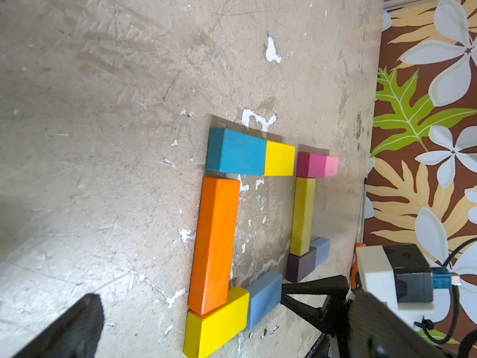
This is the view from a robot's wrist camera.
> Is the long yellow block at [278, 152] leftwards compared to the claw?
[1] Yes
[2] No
2
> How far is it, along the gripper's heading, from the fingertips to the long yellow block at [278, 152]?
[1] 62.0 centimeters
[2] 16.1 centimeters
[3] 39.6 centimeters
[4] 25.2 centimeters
2
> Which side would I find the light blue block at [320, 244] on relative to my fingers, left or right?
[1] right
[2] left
1
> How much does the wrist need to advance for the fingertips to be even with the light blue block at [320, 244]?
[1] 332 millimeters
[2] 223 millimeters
2
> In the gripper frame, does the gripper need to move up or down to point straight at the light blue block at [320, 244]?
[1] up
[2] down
2
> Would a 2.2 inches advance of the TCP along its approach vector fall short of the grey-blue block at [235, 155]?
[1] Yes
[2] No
1
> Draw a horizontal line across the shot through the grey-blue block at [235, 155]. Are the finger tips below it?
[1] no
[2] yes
2
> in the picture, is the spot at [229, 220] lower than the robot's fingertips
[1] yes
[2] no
2
